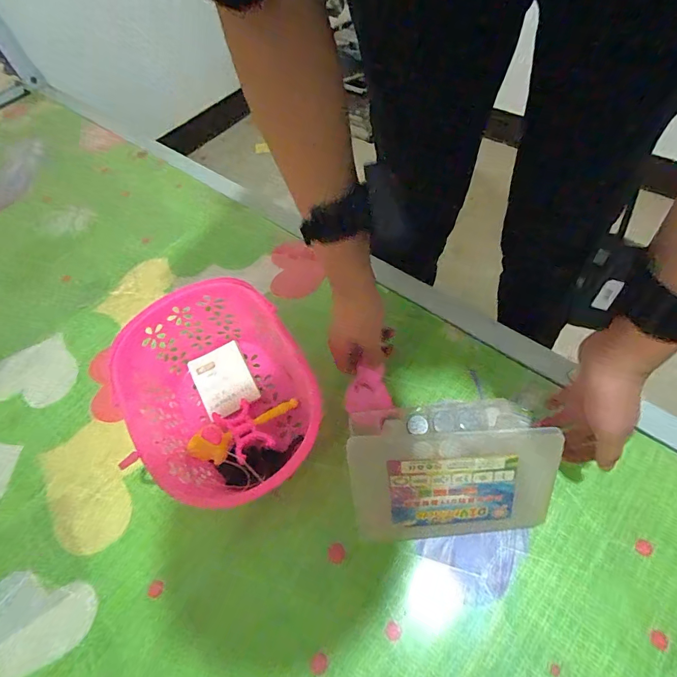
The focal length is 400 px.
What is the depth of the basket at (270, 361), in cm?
47.5
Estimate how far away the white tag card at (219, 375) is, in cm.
54.2
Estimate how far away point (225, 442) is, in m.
0.48
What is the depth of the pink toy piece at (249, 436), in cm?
49.0
